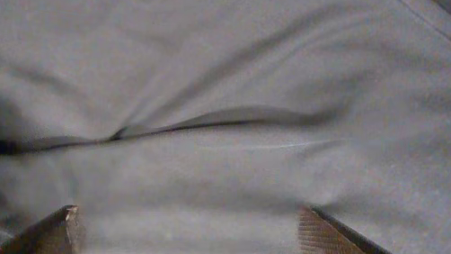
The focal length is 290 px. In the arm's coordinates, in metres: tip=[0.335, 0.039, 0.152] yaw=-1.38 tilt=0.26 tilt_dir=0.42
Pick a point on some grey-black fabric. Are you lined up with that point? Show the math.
Grey-black fabric: at (198, 92)
Going straight down, the gripper lands at: (204, 119)
Error right in the image ≈ -0.004 m
Error up in the image ≈ 0.024 m
Image right, in the arm's axes = (cos(yaw), sin(yaw)) = (cos(-1.38), sin(-1.38)) = (0.190, -0.982)
Image up, in the arm's axes = (-sin(yaw), cos(yaw)) = (0.982, 0.190)
Move = error right * image right + error up * image up = -0.004 * (0.190, -0.982) + 0.024 * (0.982, 0.190) = (0.023, 0.008) m
Target = tip + move = (0.335, 0.039) + (0.023, 0.008) = (0.358, 0.047) m
Length of the move = sqrt(0.023^2 + 0.008^2) = 0.024 m
Lined up (within 0.02 m)? 0.024 >= 0.02, so no
